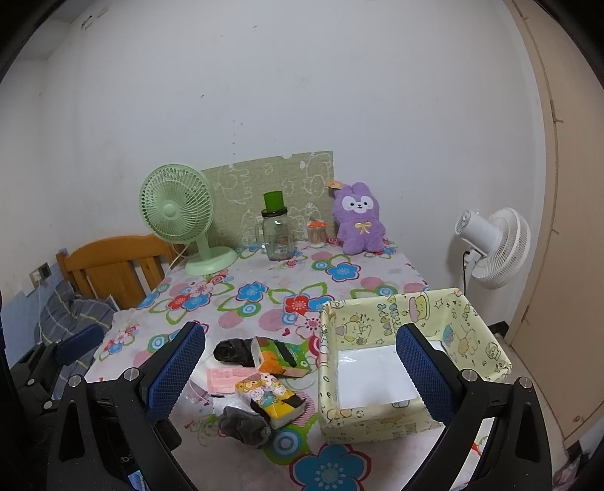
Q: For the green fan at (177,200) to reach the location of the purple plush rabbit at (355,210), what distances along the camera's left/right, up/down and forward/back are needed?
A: right: 449 millimetres; down: 7 millimetres; forward: 129 millimetres
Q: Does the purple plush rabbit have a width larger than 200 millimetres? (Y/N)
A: N
